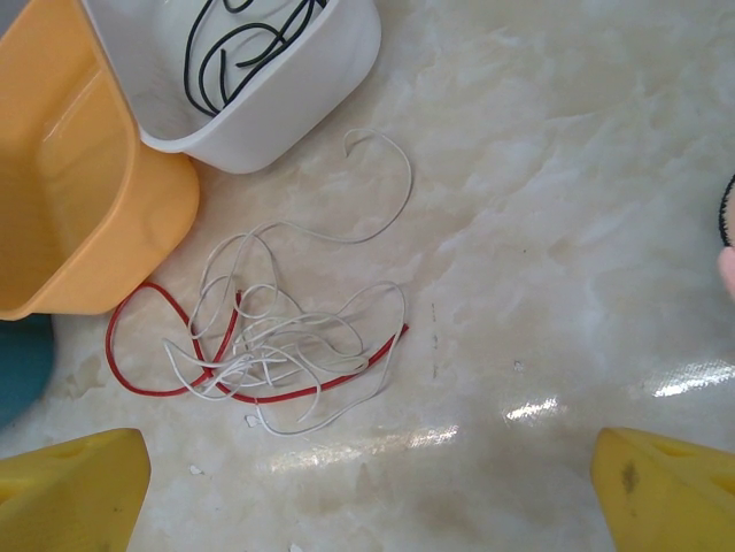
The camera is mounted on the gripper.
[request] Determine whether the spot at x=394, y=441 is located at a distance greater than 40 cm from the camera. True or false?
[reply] False
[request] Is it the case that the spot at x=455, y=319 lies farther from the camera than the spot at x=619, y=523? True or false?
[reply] True
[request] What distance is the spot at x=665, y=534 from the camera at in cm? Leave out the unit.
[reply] 7.3
